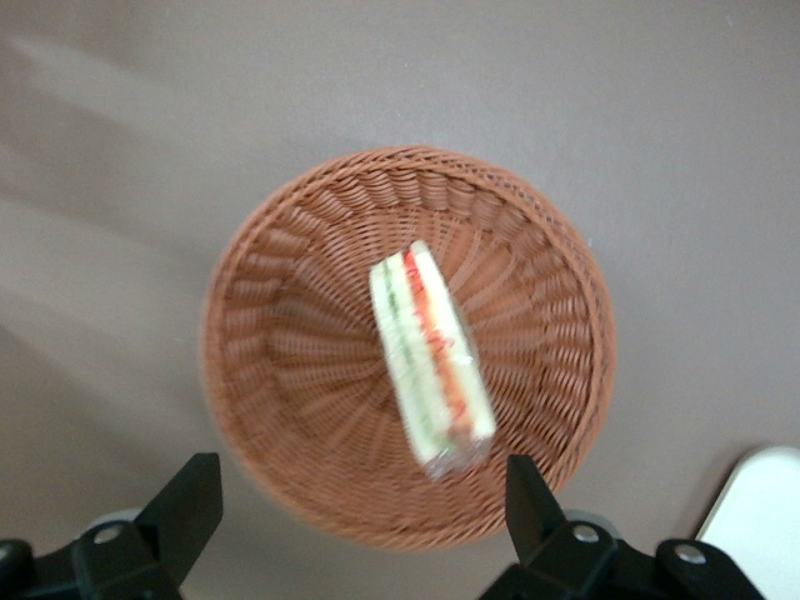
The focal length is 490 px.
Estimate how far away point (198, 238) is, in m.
0.387
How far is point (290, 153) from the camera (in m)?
0.374
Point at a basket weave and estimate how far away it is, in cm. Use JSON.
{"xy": [298, 384], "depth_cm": 39.3}
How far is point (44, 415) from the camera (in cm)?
41.6
